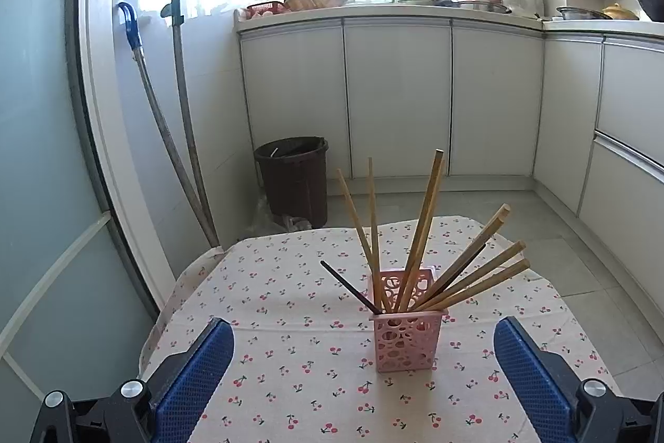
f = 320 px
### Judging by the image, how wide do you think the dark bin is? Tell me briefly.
22 centimetres, roughly.

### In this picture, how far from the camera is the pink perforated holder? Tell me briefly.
I'd say 31 centimetres.

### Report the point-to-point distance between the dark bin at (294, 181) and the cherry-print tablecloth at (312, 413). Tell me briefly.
My estimate is 82 centimetres.

